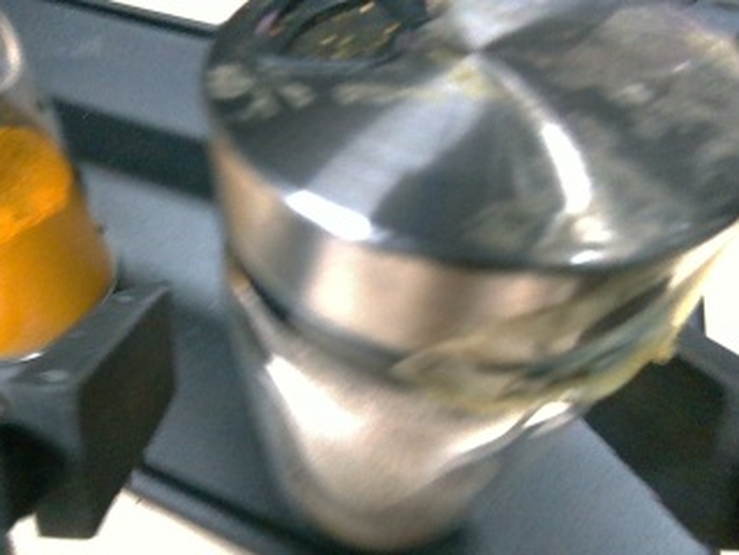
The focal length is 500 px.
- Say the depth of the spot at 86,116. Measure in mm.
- 209 millimetres
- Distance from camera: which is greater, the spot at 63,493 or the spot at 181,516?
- The spot at 181,516
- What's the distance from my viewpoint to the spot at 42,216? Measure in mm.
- 109 millimetres
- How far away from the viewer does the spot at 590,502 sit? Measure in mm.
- 139 millimetres
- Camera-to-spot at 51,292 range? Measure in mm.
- 120 millimetres
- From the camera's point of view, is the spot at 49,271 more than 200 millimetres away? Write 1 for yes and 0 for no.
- 0
